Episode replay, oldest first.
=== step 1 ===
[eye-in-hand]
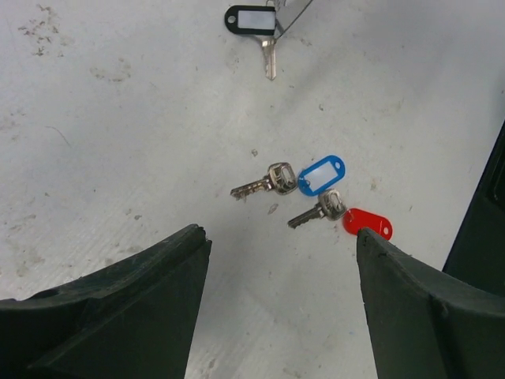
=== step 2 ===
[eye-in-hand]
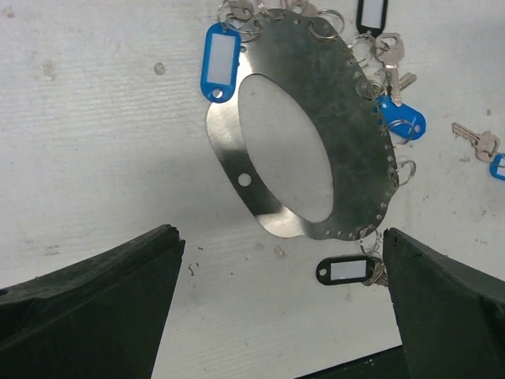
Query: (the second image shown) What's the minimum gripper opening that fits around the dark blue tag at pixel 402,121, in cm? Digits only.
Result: 2.4
